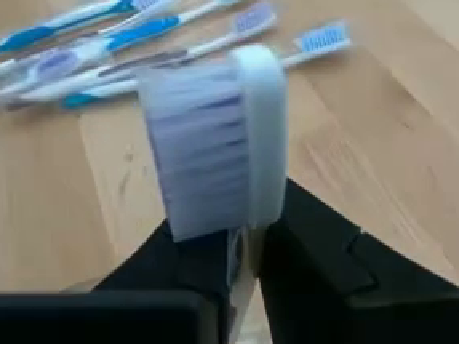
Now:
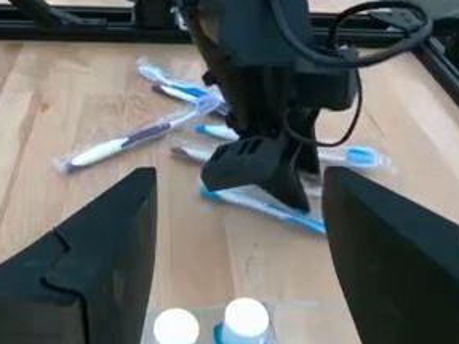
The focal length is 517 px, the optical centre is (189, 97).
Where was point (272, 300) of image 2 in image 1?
hidden
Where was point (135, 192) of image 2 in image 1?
on the gripper
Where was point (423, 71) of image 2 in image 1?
out of view
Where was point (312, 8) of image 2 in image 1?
out of view
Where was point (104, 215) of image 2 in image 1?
on the gripper
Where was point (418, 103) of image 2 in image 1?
out of view
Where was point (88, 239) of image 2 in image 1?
on the gripper
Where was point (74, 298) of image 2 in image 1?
on the gripper
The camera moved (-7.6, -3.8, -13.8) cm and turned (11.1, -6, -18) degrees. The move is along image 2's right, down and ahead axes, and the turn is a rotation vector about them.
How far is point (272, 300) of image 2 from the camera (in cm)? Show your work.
In image 1: hidden, so can't triangulate
Depth: about 37.9 cm
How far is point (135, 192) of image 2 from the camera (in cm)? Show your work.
In image 1: it moves with the camera, so can't triangulate
Depth: about 8.9 cm
